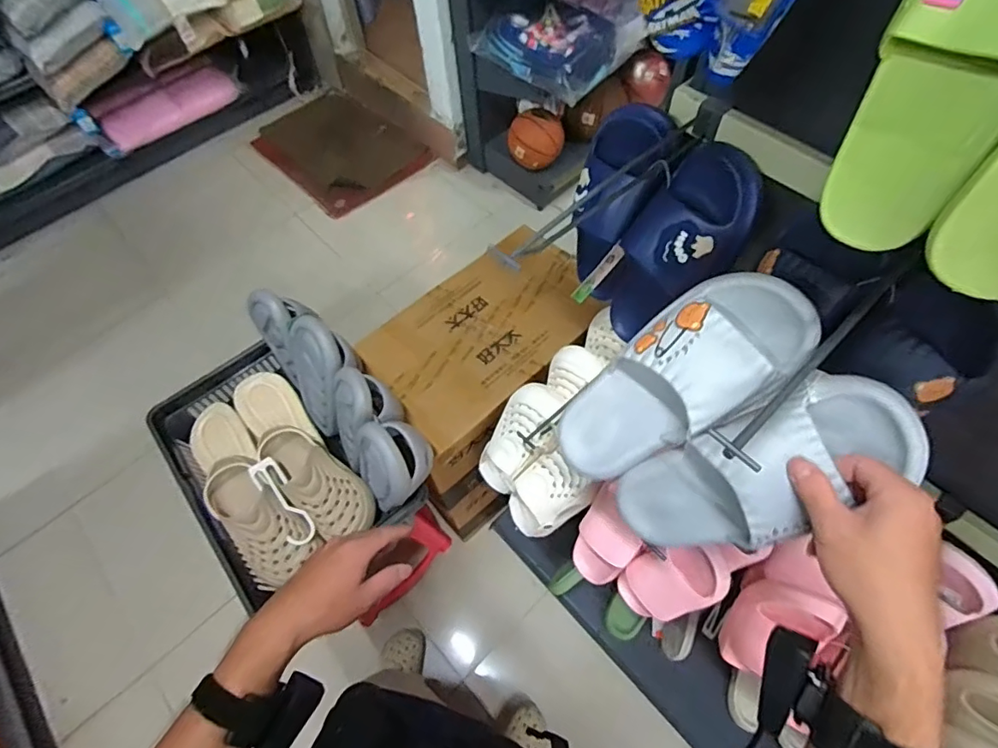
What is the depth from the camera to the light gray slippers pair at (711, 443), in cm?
48.7
